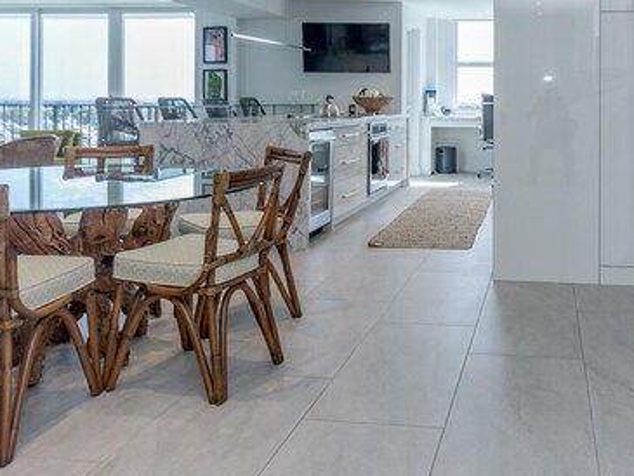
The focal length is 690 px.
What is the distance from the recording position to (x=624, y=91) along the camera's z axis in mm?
3852

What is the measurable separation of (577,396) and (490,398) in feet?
1.05

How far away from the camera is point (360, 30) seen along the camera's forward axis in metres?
9.36

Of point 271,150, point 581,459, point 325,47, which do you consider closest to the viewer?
point 581,459

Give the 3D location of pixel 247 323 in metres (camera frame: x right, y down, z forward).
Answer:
(-0.34, 0.43, 3.55)

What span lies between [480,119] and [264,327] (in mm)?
8456

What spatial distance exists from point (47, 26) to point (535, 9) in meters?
8.75

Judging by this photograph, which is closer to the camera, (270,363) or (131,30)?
(270,363)

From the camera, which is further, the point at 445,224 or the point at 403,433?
the point at 445,224

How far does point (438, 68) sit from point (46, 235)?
9.11 metres

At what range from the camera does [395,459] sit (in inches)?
82.5

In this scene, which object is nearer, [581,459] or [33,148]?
[581,459]

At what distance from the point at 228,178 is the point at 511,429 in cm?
128

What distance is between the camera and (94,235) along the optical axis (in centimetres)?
301

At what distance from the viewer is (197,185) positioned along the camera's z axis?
10.0 feet

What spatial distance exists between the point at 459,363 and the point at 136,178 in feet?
5.58

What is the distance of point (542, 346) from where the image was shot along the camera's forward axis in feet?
9.89

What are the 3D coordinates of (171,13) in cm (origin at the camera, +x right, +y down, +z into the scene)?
(-212, -331, 1020)

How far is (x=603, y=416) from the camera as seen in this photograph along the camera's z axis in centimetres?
229

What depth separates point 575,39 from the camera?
3921 millimetres

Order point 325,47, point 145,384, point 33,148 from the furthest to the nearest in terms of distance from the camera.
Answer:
point 325,47 > point 33,148 > point 145,384

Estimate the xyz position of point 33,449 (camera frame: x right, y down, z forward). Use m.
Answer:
(-0.86, 0.65, 2.31)

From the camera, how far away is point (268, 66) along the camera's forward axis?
980cm
